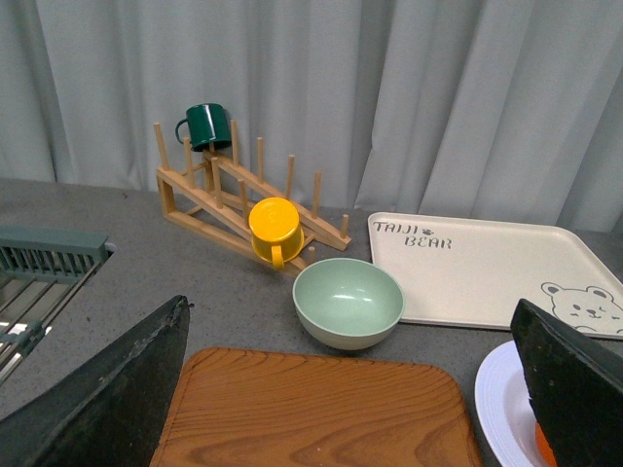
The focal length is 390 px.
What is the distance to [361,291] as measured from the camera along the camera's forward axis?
52.8 cm

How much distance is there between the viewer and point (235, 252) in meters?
0.632

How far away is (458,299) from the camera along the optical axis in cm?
56.3

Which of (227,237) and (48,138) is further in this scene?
(48,138)

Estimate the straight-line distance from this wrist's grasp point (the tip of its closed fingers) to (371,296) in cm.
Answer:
42.8

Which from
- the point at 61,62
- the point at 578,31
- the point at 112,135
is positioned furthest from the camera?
the point at 112,135

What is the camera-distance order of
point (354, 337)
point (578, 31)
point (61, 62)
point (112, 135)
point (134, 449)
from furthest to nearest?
point (112, 135) > point (61, 62) > point (578, 31) > point (354, 337) > point (134, 449)

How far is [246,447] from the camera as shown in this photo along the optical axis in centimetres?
35.8

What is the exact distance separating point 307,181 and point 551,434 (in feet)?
2.215

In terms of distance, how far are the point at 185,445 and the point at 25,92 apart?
69.7cm

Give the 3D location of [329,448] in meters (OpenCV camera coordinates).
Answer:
(0.017, 0.196, 0.362)

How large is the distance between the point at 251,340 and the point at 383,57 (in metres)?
0.482

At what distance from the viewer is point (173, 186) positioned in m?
0.632

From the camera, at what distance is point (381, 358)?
46.7cm

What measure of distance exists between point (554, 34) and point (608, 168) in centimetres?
28.0

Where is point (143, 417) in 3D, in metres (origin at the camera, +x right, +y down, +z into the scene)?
(-0.034, 0.036, 0.078)

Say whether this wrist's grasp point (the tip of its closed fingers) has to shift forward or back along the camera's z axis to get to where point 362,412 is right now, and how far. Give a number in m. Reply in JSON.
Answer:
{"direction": "forward", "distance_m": 0.294}

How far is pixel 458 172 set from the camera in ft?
2.301

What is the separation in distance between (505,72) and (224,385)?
606mm

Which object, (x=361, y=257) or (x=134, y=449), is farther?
(x=361, y=257)

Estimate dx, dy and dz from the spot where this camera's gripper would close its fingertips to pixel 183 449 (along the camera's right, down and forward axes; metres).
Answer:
(-0.127, 0.173, 0.251)

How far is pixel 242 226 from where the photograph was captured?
1.932ft

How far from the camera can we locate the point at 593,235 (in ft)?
2.466

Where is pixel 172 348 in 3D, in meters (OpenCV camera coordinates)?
(-0.032, 0.025, 0.089)

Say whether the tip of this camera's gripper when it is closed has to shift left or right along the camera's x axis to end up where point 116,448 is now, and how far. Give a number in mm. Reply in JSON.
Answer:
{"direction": "left", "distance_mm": 46}

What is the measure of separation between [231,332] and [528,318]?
43.5 cm
